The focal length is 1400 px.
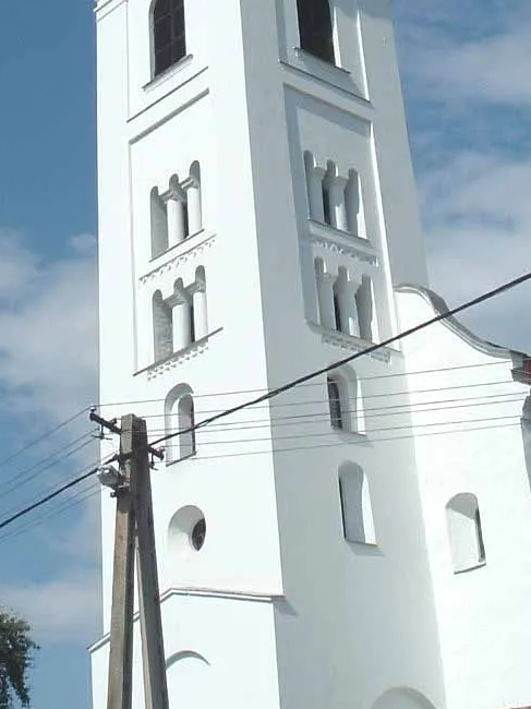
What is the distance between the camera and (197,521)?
25.2m

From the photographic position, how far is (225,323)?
25.7 m

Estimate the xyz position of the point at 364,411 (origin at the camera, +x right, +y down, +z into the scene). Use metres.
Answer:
(1.83, 1.05, 26.02)

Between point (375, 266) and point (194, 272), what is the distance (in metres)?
3.81

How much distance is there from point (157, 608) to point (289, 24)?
57.6 ft

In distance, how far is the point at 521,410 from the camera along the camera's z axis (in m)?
24.8

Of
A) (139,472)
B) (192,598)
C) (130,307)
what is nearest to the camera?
(139,472)

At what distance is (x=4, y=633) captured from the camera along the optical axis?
39899 mm

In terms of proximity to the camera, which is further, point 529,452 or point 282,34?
point 282,34

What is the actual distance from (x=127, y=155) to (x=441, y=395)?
28.8 feet

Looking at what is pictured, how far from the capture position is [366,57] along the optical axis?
31.0 m

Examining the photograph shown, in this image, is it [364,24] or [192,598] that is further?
[364,24]

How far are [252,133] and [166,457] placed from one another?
6424mm

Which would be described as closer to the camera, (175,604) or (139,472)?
(139,472)

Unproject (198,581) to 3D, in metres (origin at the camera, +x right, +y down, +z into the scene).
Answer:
(-1.14, 3.89, 24.39)

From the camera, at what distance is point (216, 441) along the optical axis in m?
25.0

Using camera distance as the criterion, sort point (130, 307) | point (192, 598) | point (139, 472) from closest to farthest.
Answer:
1. point (139, 472)
2. point (192, 598)
3. point (130, 307)

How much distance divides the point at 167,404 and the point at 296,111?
6640 mm

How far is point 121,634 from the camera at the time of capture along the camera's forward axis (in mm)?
15130

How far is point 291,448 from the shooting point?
79.6ft

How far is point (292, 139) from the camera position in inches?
1099

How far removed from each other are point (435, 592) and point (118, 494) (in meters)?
11.4

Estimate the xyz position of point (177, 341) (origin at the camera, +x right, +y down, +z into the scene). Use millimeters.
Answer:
(-1719, -250, 27325)
